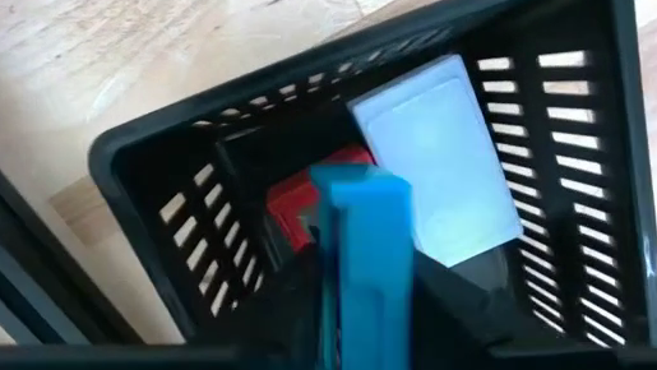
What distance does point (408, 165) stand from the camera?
0.118 m

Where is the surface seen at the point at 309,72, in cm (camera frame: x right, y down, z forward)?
(-0.4, -2.2, 7.9)

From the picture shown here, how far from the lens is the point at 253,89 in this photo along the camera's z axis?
0.254 ft

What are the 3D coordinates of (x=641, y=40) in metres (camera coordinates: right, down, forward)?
(0.106, -0.049, 0.142)

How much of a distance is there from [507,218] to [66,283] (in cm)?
14.0

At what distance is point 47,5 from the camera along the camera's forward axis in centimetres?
11.4

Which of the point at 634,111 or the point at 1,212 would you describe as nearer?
the point at 634,111

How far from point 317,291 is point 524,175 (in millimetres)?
79

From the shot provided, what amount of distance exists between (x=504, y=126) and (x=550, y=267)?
4.7cm

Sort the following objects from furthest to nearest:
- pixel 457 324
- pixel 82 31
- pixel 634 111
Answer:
pixel 82 31
pixel 634 111
pixel 457 324

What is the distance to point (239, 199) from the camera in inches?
5.20

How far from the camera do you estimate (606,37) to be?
0.084 metres

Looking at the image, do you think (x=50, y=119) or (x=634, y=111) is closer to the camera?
(x=634, y=111)

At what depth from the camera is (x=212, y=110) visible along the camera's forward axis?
77 mm

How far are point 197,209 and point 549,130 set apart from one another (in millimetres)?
95

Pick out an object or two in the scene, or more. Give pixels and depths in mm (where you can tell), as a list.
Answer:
- black mesh tray (146, 206)
- blue block (362, 225): 77 mm

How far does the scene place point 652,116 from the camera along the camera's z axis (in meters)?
0.152

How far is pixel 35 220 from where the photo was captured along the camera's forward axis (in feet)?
0.418
